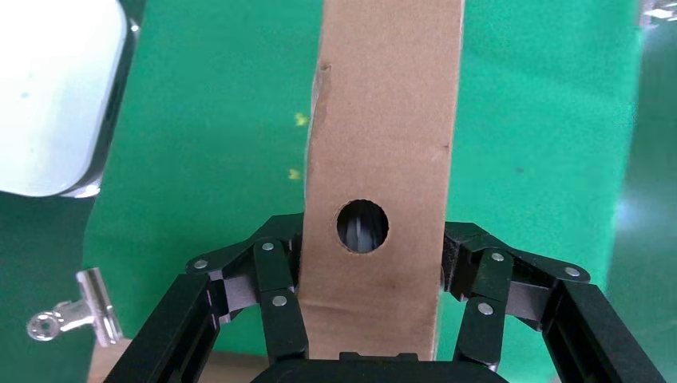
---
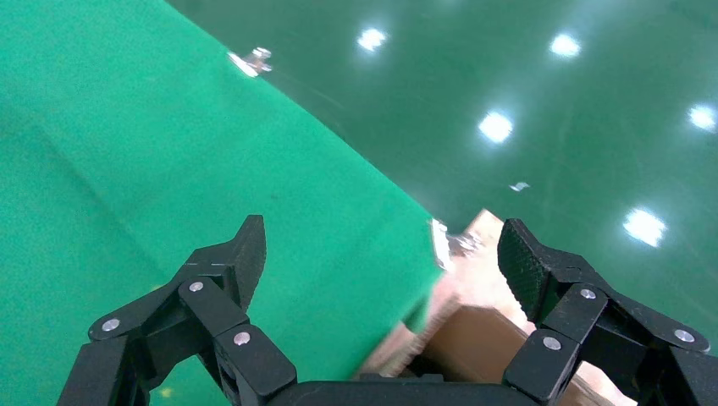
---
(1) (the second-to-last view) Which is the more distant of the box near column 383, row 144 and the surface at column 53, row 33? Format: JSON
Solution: {"estimate": "surface at column 53, row 33"}
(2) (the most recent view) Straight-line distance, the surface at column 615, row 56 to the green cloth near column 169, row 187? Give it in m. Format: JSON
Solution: {"estimate_m": 0.715}
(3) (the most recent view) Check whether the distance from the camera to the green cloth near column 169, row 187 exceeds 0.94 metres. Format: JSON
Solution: {"estimate": false}
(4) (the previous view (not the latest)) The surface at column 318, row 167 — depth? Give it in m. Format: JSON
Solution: {"estimate_m": 0.122}
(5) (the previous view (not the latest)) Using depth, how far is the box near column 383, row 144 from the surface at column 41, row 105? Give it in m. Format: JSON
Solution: {"estimate_m": 0.358}
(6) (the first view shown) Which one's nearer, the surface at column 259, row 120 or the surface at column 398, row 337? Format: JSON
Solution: {"estimate": "surface at column 398, row 337"}
